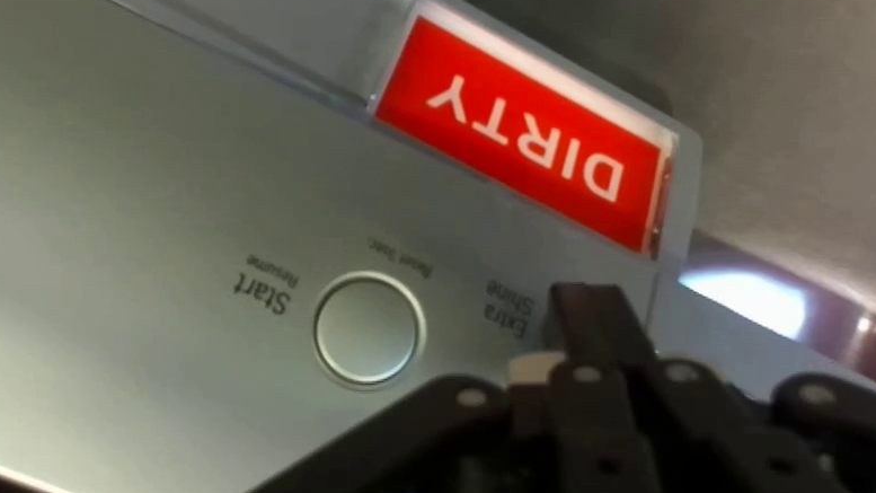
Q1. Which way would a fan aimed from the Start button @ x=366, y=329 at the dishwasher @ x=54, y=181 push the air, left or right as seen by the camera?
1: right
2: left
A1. 2

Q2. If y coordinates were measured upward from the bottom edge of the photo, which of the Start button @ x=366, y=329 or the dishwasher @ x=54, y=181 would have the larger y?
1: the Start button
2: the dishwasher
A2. 2

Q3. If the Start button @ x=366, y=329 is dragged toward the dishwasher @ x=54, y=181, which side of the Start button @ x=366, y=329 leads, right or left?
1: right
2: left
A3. 2

